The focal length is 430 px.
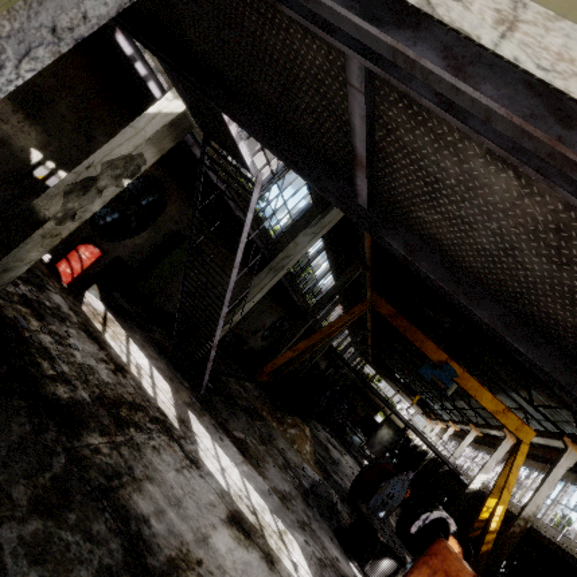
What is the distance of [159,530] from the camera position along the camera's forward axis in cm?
575

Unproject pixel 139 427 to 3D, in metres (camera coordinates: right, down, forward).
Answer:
(-2.33, 2.15, 7.51)

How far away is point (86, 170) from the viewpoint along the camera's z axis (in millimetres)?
6479

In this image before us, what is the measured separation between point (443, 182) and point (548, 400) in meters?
24.4

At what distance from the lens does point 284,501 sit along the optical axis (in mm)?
10435

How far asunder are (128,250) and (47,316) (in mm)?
5179

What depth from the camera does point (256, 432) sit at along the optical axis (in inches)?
525

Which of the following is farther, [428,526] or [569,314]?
[428,526]

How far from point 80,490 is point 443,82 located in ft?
17.8

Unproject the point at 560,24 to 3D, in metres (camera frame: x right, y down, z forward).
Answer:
(0.77, -0.75, 1.07)

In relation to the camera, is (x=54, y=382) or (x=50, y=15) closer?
(x=50, y=15)

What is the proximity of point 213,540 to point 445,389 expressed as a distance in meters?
15.3

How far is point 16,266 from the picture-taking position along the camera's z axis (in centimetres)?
658

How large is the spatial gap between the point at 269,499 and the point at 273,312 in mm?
17199

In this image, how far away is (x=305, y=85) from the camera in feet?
9.27

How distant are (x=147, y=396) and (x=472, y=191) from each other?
25.9 feet

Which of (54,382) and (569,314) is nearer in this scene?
(569,314)

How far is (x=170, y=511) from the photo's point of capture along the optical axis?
6.27 meters

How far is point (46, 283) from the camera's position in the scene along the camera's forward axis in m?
9.27

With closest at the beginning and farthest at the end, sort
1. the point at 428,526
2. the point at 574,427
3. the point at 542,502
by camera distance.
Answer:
1. the point at 428,526
2. the point at 542,502
3. the point at 574,427

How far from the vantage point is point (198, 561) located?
5.90m

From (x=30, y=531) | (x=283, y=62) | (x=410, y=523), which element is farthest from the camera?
(x=410, y=523)

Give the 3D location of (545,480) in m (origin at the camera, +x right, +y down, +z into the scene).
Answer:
(10.84, 7.92, 18.10)
